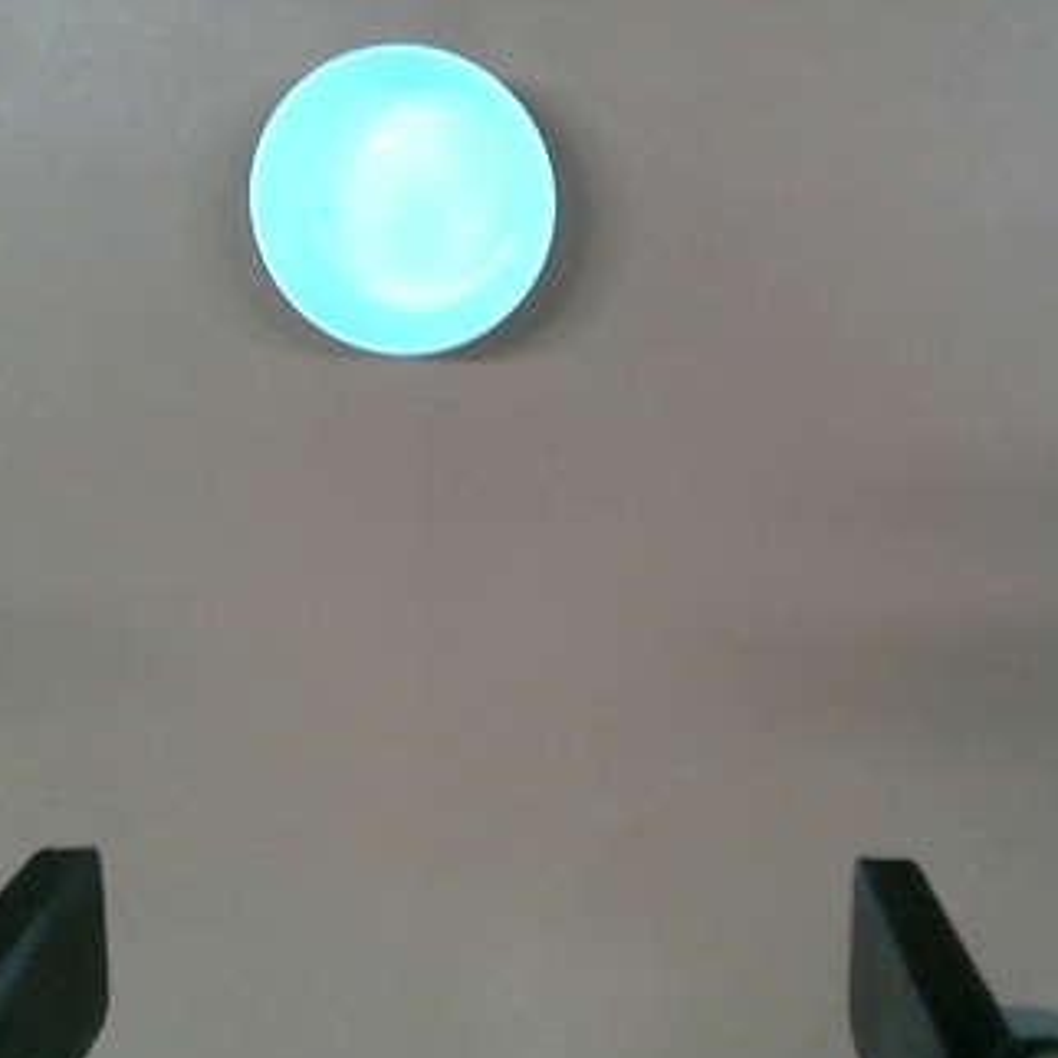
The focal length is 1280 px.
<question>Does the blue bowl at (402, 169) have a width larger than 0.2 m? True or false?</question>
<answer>False.</answer>
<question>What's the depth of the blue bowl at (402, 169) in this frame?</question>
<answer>Around 0.529 m.</answer>
